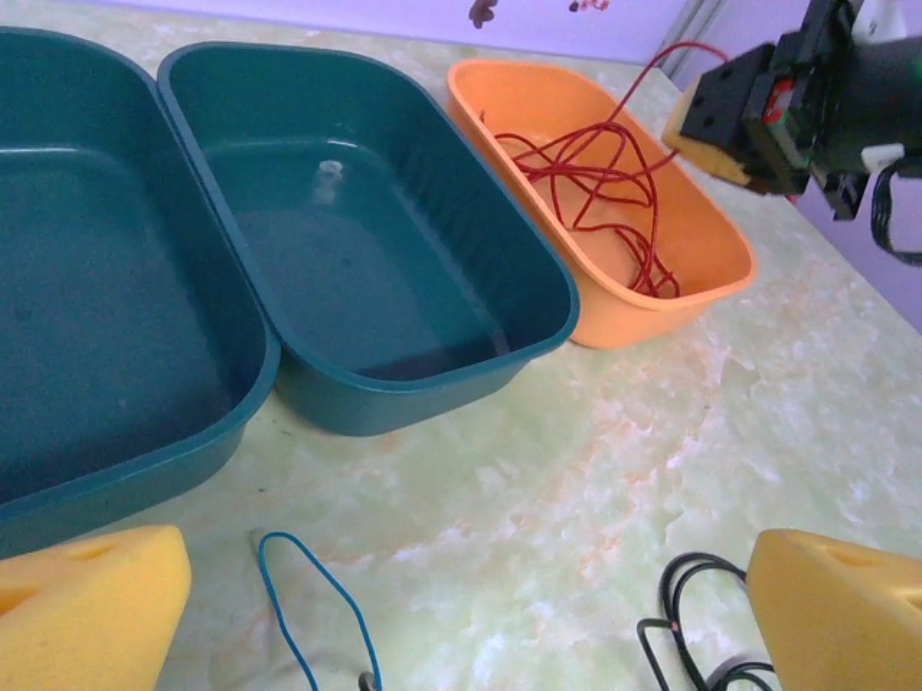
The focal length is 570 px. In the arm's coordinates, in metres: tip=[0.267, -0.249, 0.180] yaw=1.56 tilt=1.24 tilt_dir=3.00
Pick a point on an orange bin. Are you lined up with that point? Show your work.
Orange bin: at (536, 101)
Where the gripper would land, going straight down: (317, 685)
Offset right in the image ≈ 0.097 m
Offset up in the image ≈ 0.424 m
Image right, in the arm's axes = (cos(yaw), sin(yaw)) = (cos(1.56), sin(1.56)) = (0.011, 1.000)
Image up, in the arm's axes = (-sin(yaw), cos(yaw)) = (-1.000, 0.011)
Move = offset right × image right + offset up × image up = 0.097 × (0.011, 1.000) + 0.424 × (-1.000, 0.011) = (-0.423, 0.102) m
Target = tip + move = (0.267, -0.249) + (-0.423, 0.102) = (-0.156, -0.147) m
Length of the move = √((-0.423)² + 0.102²) = 0.435 m
Lined up (within 0.02 m)? 0.435 ≥ 0.02, so no
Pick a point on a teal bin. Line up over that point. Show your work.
Teal bin: at (408, 284)
Where the gripper would land, going straight down: (317, 685)
Offset right in the image ≈ 0.016 m
Offset up in the image ≈ 0.213 m
Image right, in the arm's axes = (cos(yaw), sin(yaw)) = (cos(1.56), sin(1.56)) = (0.011, 1.000)
Image up, in the arm's axes = (-sin(yaw), cos(yaw)) = (-1.000, 0.011)
Move = offset right × image right + offset up × image up = 0.016 × (0.011, 1.000) + 0.213 × (-1.000, 0.011) = (-0.213, 0.018) m
Target = tip + move = (0.267, -0.249) + (-0.213, 0.018) = (0.054, -0.231) m
Length of the move = √((-0.213)² + 0.018²) = 0.214 m
Lined up already (within 0.02 m)? 0.214 ≥ 0.02, so no
